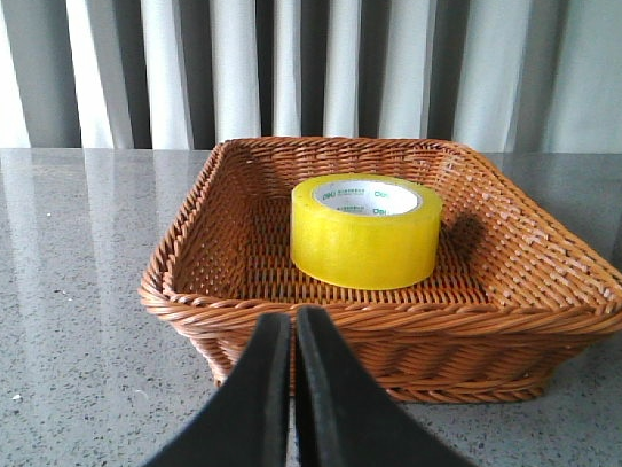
which of the spot at pixel (530, 31) and the spot at pixel (76, 466) does the camera see from farther away -> spot at pixel (530, 31)
From this vantage point, how far off is the spot at pixel (344, 241)? (in centimetres) A rough figure will do. -> 38
Depth comparison between the spot at pixel (516, 419) and the spot at pixel (416, 162): which is farther? -> spot at pixel (416, 162)
checking depth order, the spot at pixel (530, 262) or the spot at pixel (335, 362) nearer the camera? -> spot at pixel (335, 362)
What is the Euclidean distance between the spot at pixel (335, 362) and the spot at pixel (516, 419)? (in centimetres) A rough figure will do. -> 24
